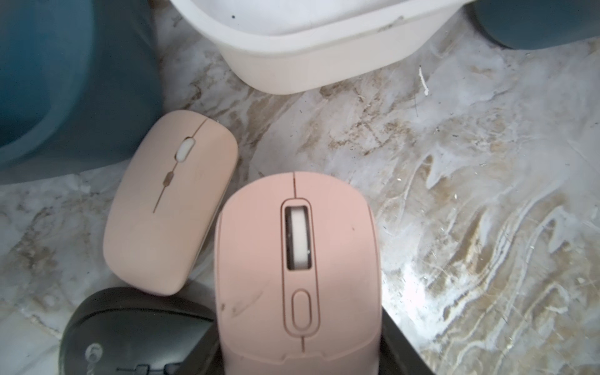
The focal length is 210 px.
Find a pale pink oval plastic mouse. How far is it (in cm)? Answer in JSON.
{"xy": [298, 319], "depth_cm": 6.0}
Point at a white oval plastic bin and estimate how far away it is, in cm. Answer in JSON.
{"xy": [292, 46], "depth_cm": 7.6}
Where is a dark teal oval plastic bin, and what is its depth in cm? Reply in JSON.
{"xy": [82, 95], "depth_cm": 8.0}
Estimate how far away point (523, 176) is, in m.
0.14
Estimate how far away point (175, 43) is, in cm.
13.9
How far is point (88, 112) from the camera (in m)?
0.09
